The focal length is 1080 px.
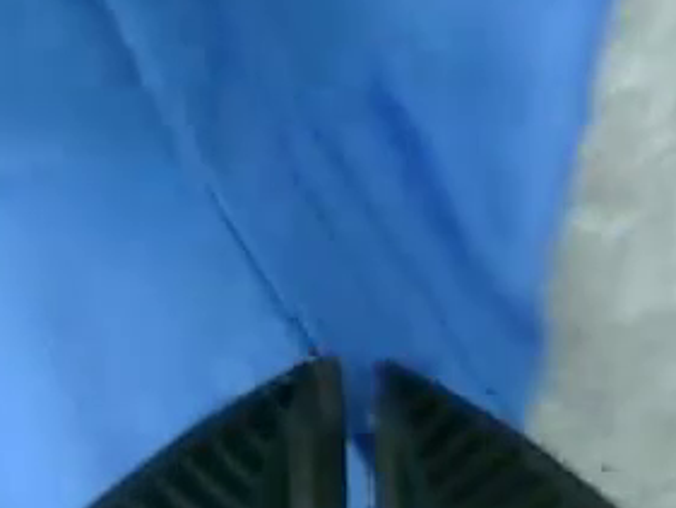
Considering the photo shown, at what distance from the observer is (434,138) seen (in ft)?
0.476

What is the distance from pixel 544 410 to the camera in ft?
0.568

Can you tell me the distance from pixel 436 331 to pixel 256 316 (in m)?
0.026

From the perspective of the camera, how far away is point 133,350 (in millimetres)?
159

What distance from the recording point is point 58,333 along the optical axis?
0.160 meters

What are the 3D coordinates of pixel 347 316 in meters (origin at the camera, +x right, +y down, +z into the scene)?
(0.001, 0.009, 0.153)

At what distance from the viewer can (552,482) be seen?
0.351 feet

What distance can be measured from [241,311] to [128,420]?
0.079 feet

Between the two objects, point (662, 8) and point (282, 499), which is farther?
point (662, 8)

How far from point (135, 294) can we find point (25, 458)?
3.2cm

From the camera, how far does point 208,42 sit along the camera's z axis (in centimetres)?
14.4

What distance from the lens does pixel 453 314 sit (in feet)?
0.500

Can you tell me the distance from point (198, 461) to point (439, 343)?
0.050 m

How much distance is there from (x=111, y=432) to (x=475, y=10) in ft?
0.264

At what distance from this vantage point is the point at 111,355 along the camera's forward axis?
0.524 feet

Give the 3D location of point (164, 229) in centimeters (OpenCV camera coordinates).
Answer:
(-2.4, -0.3, 15.3)

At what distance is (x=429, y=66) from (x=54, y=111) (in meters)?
0.051

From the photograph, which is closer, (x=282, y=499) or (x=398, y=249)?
(x=282, y=499)

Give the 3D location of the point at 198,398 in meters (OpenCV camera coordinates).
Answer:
(-0.020, 0.021, 0.160)

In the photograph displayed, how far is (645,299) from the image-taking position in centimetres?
16.4
